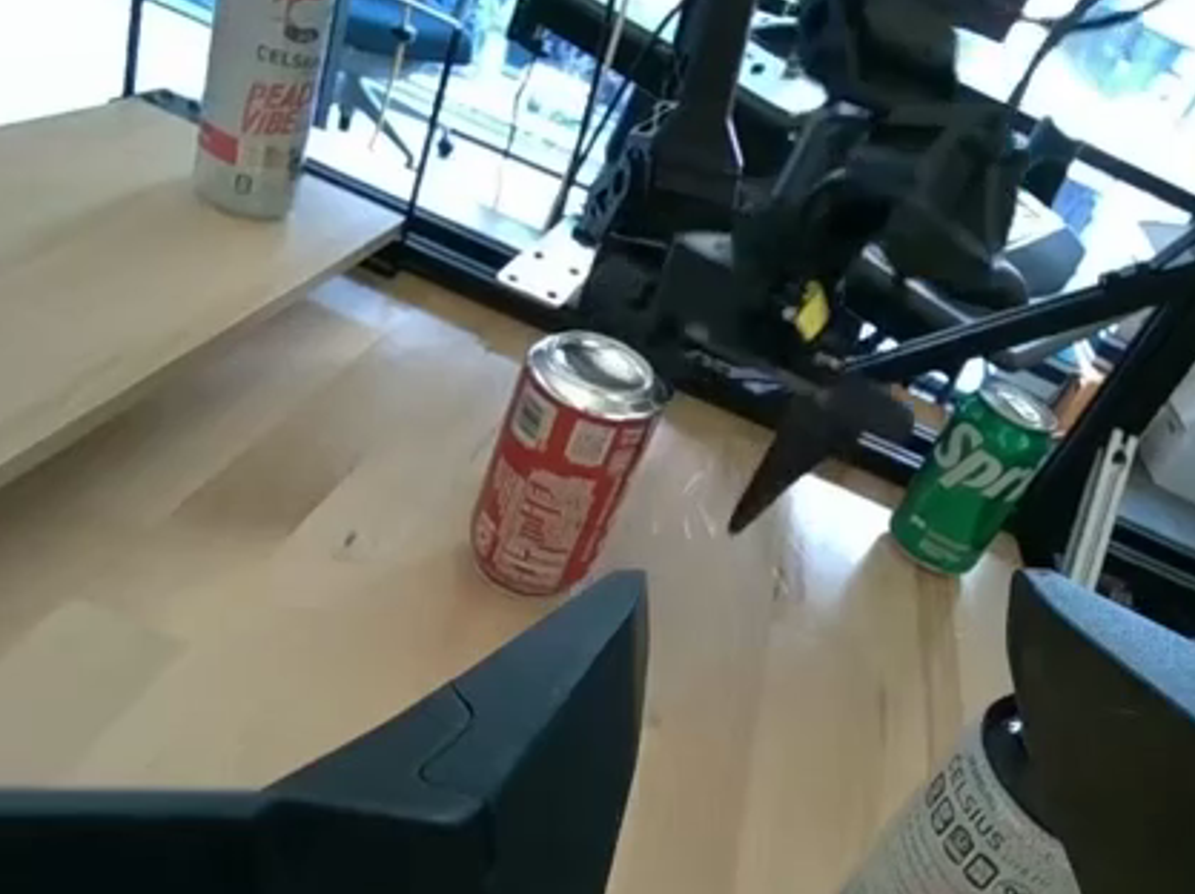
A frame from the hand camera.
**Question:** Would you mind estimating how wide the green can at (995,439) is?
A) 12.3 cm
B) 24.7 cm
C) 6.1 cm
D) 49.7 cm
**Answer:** C

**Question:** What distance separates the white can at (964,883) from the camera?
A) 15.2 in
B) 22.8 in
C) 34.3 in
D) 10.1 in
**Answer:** D

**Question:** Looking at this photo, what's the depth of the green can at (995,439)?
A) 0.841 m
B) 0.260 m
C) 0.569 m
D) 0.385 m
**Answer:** C

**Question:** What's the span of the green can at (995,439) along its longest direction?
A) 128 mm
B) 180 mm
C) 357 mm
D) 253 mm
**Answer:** A

